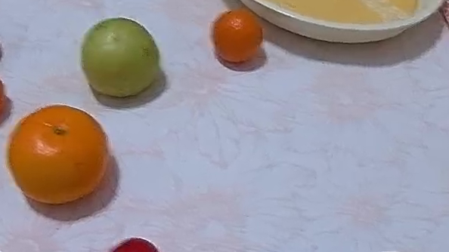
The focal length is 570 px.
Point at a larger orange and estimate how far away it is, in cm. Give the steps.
Location: (58, 145)
Endpoints: (7, 155), (108, 155)
Size in the image = 108 - 7 = 101 px
Real size ≈ 5.7 cm
Distance from the camera = focal length * real size / size in the image = 570 * 5.7 / 101 = 32.2 cm
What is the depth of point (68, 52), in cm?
40.7
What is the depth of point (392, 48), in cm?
41.5
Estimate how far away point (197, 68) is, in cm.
39.8
